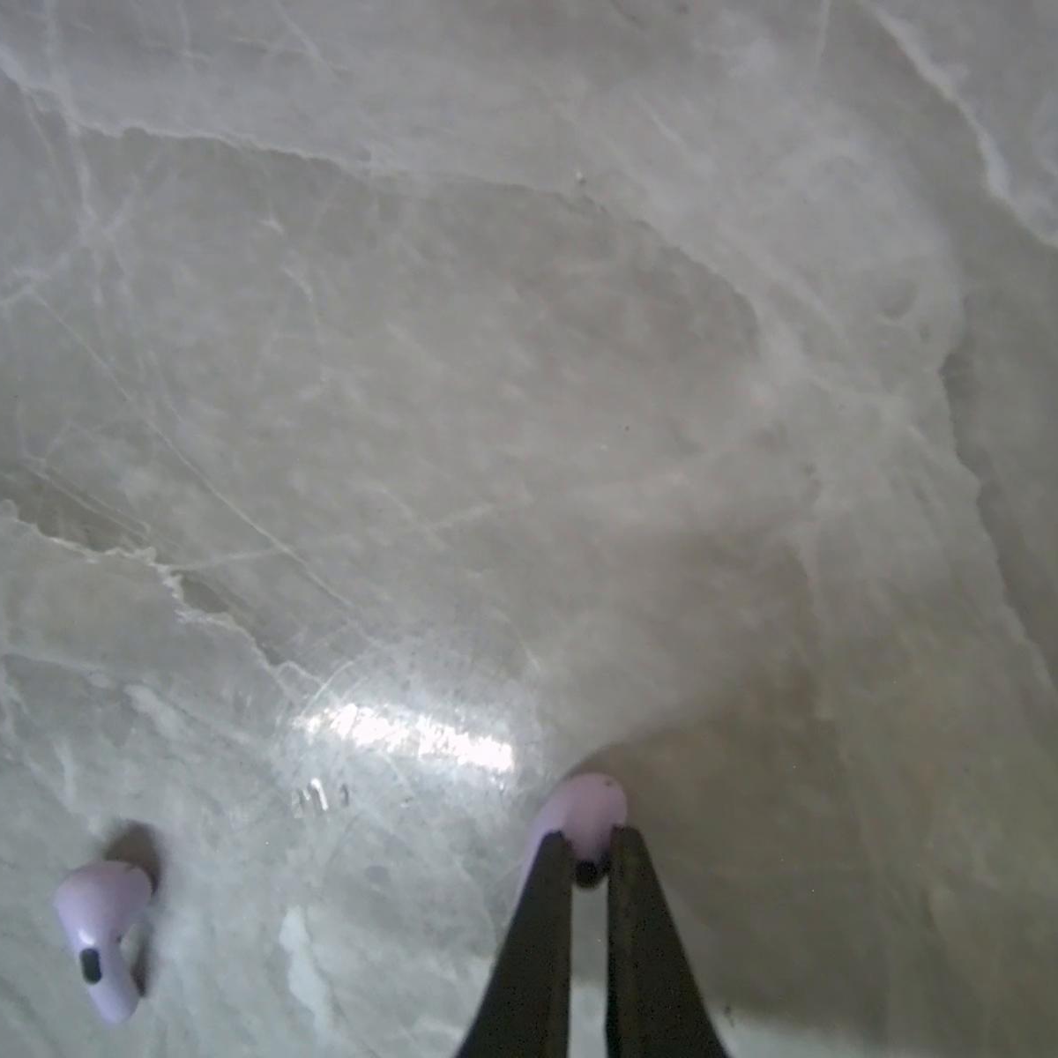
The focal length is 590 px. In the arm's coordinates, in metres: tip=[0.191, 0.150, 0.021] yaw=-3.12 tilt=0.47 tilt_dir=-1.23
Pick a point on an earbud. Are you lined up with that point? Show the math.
Earbud: pixel (101, 897)
Spot straight below the gripper: (589, 832)
Error right in the image ~ -0.093 m
Error up in the image ~ -0.017 m
Image right, in the arm's axes = (cos(yaw), sin(yaw)) = (cos(-3.12), sin(-3.12)) = (-1.000, -0.022)
Image up, in the arm's axes = (-sin(yaw), cos(yaw)) = (0.022, -1.000)
Move = error right * image right + error up * image up = -0.093 * (-1.000, -0.022) + (-0.017) * (0.022, -1.000) = (0.093, 0.019) m
Target = tip + move = (0.191, 0.150) + (0.093, 0.019) = (0.284, 0.169) m
Distance to move = sqrt(0.093**2 + 0.019**2) = 0.095 m
Lined up (within 0.02 m)? 0.095 >= 0.02, so no
